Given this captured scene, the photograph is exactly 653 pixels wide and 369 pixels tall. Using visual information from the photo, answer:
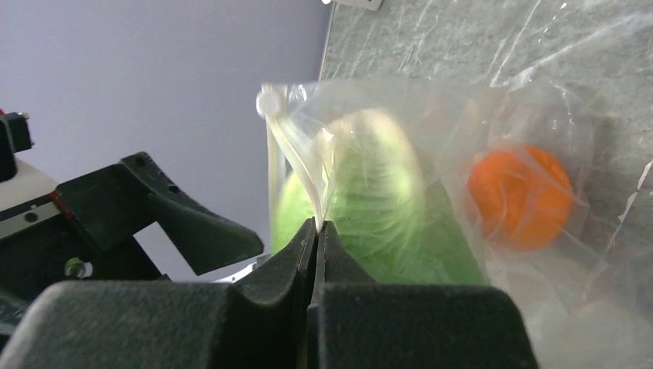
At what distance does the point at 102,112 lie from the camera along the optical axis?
539mm

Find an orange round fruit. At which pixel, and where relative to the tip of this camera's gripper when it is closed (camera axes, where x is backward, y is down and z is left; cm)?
(520,196), offset (-10.1, -0.8, -14.7)

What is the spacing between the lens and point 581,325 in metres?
0.264

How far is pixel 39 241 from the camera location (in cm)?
19.3

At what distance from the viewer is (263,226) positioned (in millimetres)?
770

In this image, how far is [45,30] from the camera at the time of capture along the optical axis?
0.473m

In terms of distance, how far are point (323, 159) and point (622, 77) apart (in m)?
0.249

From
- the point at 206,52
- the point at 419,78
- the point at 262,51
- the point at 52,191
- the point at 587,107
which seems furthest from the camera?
the point at 262,51

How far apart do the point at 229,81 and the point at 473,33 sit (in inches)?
16.97

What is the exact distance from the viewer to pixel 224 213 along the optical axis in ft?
2.331

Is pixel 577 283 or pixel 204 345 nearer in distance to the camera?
pixel 204 345

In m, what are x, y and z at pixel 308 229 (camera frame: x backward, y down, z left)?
(-0.126, 0.018, 0.009)

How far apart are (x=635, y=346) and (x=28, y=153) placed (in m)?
0.761

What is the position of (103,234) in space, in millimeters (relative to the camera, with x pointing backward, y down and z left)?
(-211, 33, 146)

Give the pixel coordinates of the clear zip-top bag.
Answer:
[493,123]

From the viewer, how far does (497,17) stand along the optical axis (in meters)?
0.332

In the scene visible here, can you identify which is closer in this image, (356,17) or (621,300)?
(621,300)

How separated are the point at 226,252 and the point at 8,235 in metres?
0.115

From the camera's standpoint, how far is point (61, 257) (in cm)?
19.9
